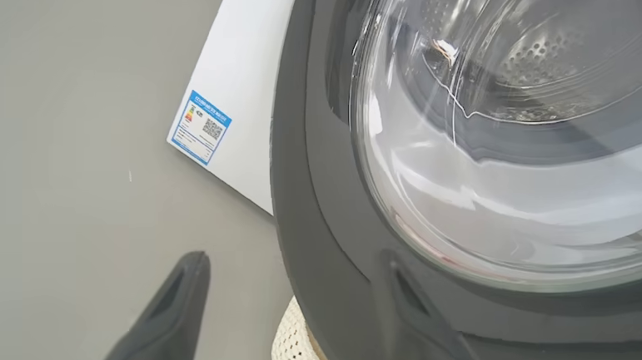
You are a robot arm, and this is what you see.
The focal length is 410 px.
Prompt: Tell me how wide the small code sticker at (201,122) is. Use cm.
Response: 7.2 centimeters.

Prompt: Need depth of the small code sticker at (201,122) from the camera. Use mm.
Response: 633 millimeters.

